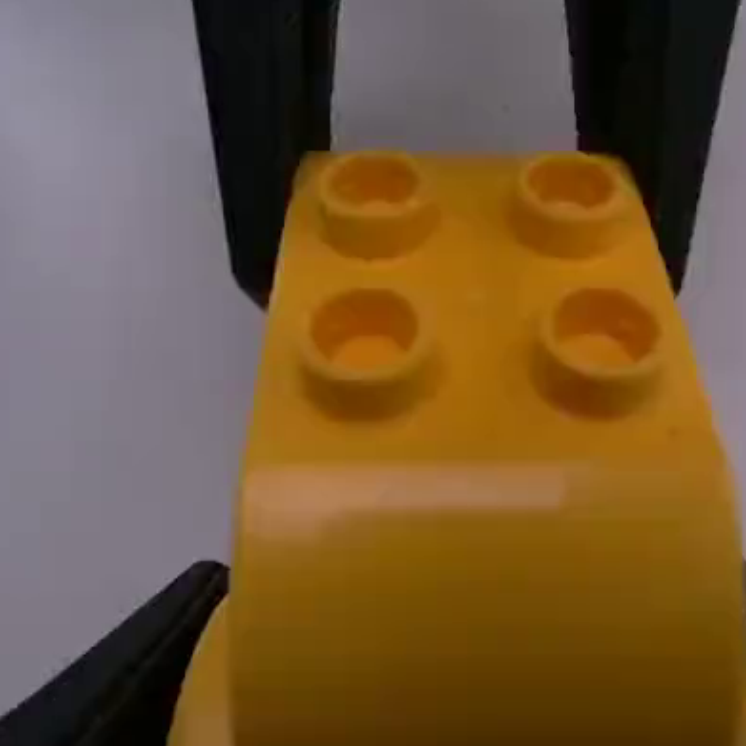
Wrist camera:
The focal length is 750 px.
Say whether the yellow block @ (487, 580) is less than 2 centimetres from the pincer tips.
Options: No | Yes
No
